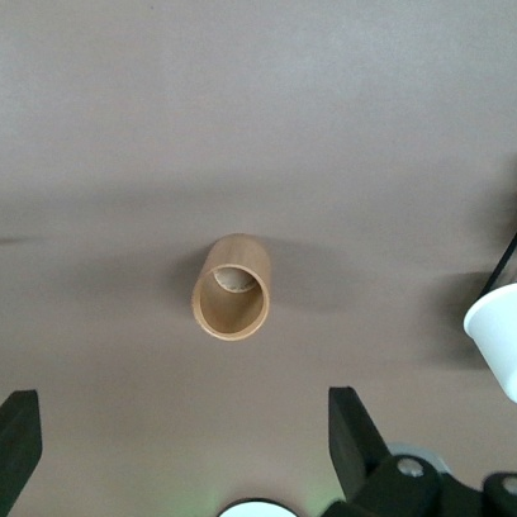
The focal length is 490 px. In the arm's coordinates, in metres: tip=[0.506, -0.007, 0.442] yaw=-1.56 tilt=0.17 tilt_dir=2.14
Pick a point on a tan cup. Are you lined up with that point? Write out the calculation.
Tan cup: pixel (231, 292)
Where the gripper would land: (257, 190)
Gap right in the image ≈ -0.028 m
Gap up in the image ≈ -0.118 m
Image right, in the arm's axes = (cos(yaw), sin(yaw)) = (cos(-1.56), sin(-1.56)) = (0.011, -1.000)
Image up, in the arm's axes = (-sin(yaw), cos(yaw)) = (1.000, 0.011)
Move = gap right * image right + gap up * image up = -0.028 * (0.011, -1.000) + (-0.118) * (1.000, 0.011) = (-0.118, 0.027) m
Goal = tip + move = (0.506, -0.007) + (-0.118, 0.027) = (0.388, 0.020) m
Distance to move = sqrt((-0.118)^2 + 0.027^2) = 0.121 m
Lined up (within 0.02 m)? 0.121 >= 0.02, so no
